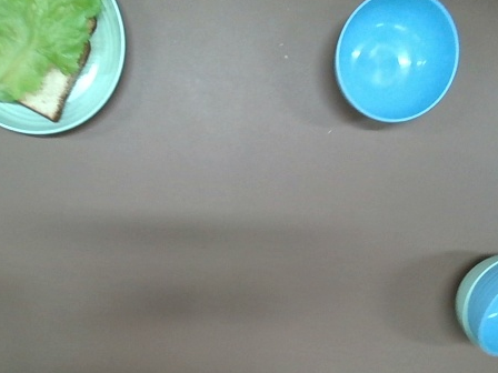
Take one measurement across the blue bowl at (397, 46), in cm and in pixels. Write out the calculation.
Real size ~ 13.0 cm
Edge pixels: (336, 54), (458, 54)
Size in the image = 458 - 336 = 122 px
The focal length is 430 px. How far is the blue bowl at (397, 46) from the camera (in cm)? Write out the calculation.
Distance from the camera = focal length * real size / size in the image = 430 * 13.0 / 122 = 45.8 cm
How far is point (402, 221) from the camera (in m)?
0.545
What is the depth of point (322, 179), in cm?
52.6
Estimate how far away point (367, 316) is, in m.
0.572
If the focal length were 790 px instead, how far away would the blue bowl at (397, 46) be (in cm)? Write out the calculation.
Distance from the camera = focal length * real size / size in the image = 790 * 13.0 / 122 = 84.2 cm
